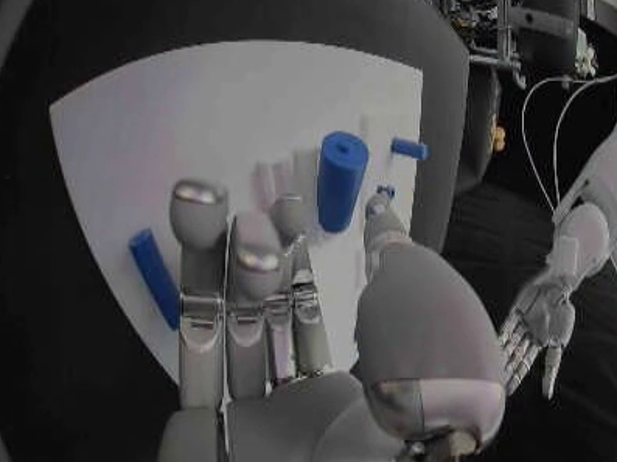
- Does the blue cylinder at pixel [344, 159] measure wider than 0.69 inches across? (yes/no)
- yes
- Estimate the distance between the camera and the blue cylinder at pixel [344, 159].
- 5.5 inches
